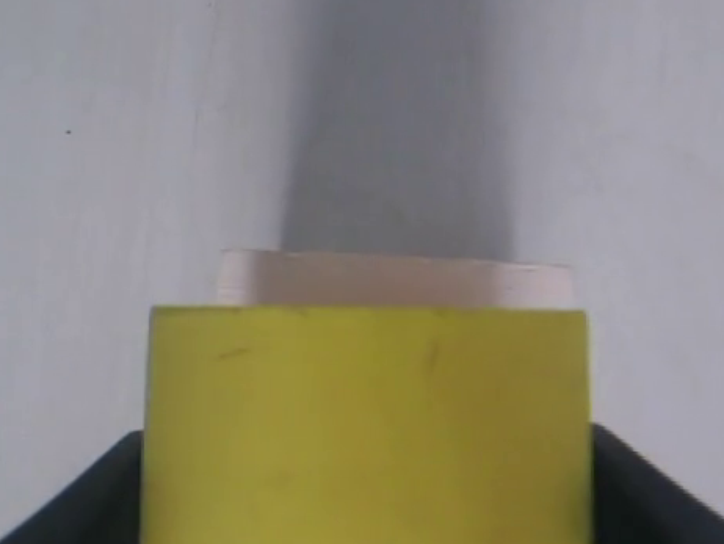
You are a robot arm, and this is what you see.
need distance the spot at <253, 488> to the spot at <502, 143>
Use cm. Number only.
18.7

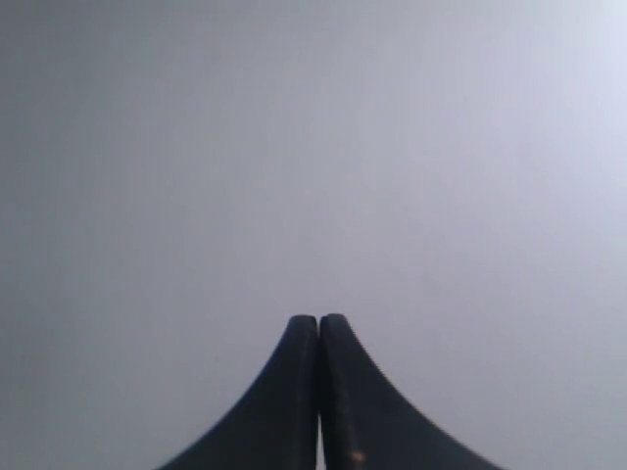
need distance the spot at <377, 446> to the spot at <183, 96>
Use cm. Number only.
42.9

